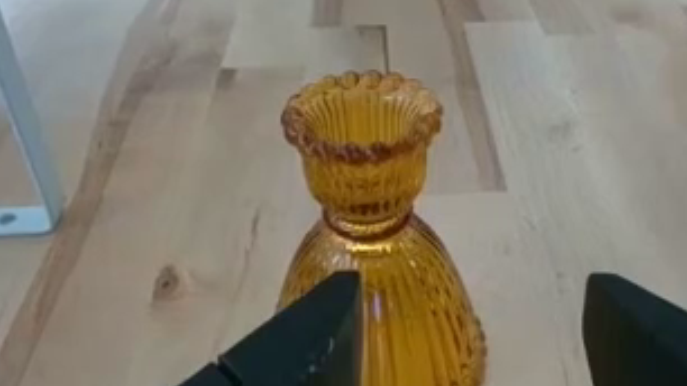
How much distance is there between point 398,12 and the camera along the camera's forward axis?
0.434 meters

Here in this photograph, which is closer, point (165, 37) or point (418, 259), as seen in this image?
point (418, 259)

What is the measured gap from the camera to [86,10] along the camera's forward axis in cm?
45.7

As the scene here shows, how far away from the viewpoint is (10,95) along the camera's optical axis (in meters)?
0.264

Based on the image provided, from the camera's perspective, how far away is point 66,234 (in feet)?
0.945

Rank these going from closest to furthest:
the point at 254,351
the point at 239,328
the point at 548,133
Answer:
the point at 254,351 → the point at 239,328 → the point at 548,133

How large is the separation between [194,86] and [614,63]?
21.8cm

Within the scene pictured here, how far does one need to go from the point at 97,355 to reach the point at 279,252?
2.76 inches

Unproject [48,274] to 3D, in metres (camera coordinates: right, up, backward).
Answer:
(-0.105, -0.029, -0.271)

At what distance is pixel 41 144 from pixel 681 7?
358mm

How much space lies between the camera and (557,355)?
0.735 ft

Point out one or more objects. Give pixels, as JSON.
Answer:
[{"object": "mid-table holder", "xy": [376, 281]}]

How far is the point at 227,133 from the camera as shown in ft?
1.110

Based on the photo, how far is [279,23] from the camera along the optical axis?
42.8 centimetres

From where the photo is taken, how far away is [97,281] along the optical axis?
26.6 centimetres

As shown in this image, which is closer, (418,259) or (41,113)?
(418,259)

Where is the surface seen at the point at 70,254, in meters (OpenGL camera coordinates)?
(-0.100, -0.023, -0.279)

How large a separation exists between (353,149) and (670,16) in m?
0.320
